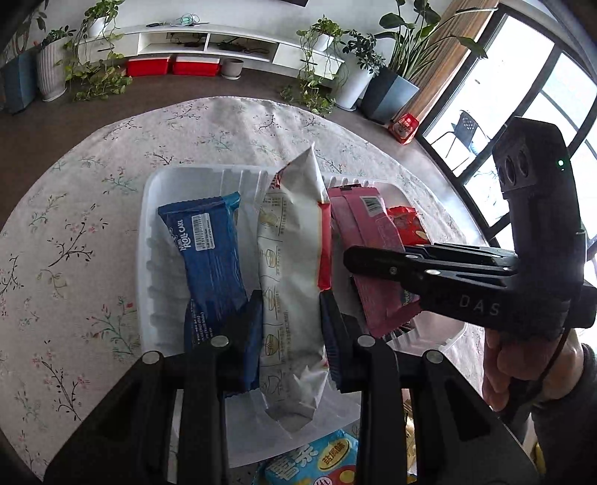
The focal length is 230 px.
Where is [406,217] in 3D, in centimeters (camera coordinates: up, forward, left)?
(2.3, 22.4, -12.4)

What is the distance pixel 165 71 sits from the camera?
3.933 feet

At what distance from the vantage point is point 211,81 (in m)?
1.325

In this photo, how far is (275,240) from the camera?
0.123 meters

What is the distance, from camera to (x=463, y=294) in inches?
3.17

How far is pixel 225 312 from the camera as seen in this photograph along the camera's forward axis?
4.88 inches

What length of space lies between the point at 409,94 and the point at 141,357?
2.366 meters

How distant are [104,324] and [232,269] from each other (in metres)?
0.107

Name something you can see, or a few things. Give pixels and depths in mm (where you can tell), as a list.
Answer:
- round floral tablecloth (75, 224)
- white plastic tray (149, 239): 130 mm
- light blue snack bag (317, 463)
- blue roll-cake packet (213, 257): 133 mm
- pink packet (370, 225): 165 mm
- white snack packet (295, 284): 116 mm

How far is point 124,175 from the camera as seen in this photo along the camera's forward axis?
0.181m

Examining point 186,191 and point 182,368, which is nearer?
point 182,368

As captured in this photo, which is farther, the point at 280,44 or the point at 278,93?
the point at 278,93

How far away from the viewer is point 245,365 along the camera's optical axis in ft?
0.227

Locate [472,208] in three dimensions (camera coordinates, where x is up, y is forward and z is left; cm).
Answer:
(29.5, 168.2, -173.8)

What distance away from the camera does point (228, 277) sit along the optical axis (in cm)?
13.2

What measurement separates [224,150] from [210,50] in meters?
1.616

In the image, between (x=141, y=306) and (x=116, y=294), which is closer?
(x=141, y=306)

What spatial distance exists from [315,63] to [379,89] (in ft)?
2.148
